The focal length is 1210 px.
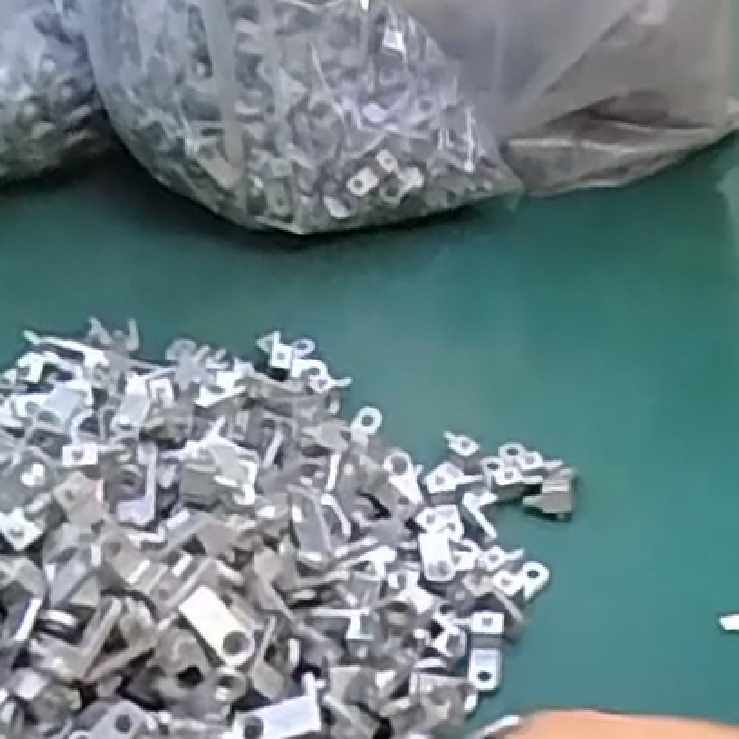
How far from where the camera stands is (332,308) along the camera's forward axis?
0.515m

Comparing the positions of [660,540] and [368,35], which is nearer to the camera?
[660,540]

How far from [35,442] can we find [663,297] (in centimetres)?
27.0

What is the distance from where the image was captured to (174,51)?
55.5cm

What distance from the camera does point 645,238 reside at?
1.828 feet

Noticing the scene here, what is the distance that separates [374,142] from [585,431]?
0.550 ft

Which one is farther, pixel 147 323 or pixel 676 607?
pixel 147 323

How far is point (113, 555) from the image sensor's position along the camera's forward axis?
337 mm

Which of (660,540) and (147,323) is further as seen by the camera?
(147,323)

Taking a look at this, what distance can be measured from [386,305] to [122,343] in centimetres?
10.8

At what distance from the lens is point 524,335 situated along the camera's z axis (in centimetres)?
49.9

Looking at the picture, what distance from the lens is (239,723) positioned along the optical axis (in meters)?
0.330

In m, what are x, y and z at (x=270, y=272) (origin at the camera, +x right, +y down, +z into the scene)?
(-0.042, -0.043, 0.542)

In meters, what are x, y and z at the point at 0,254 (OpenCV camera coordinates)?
(-0.160, -0.052, 0.561)

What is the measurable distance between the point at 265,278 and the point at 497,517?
0.176 metres

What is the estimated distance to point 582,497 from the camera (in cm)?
42.7

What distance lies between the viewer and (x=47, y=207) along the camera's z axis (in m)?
0.588

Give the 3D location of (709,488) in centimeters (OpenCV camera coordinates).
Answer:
(12.4, 4.3, 43.2)

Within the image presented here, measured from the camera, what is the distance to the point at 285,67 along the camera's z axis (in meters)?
0.557

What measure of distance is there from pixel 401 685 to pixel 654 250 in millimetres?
275

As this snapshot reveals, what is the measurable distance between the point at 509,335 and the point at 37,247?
0.719 ft
